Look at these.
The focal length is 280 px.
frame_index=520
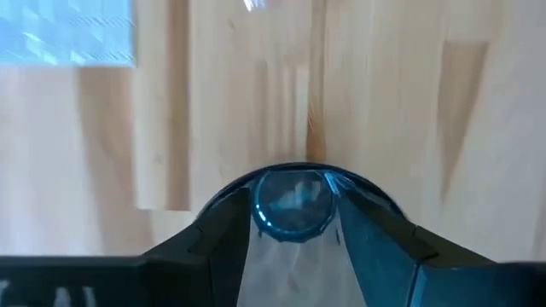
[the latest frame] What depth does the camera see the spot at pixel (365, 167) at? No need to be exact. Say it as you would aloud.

eight inches

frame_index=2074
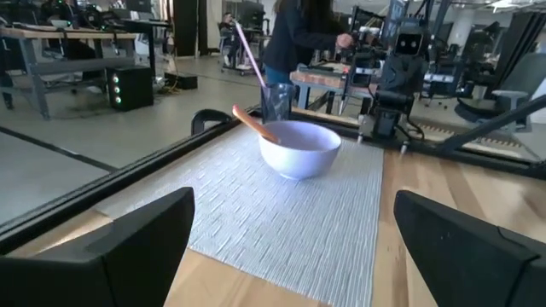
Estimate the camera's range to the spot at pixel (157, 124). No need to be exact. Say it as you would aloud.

one hundred two inches

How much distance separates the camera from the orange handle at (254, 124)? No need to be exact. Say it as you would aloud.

twenty inches

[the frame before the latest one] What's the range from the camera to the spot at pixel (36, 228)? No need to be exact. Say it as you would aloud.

nine inches

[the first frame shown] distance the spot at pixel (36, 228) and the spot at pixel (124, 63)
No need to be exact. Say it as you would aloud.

six inches

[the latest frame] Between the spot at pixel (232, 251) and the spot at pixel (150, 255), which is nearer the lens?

the spot at pixel (150, 255)

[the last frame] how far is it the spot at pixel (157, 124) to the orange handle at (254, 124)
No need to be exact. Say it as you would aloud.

ninety-three inches

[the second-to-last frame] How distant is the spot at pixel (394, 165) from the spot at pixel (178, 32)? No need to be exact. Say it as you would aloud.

eight inches

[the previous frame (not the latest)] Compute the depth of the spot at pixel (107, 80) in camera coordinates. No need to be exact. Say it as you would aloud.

eight inches

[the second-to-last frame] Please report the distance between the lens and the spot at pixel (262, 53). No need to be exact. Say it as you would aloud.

eight inches

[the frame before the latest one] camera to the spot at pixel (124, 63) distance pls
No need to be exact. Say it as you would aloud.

eight inches

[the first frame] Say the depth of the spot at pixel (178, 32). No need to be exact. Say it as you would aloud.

eight inches

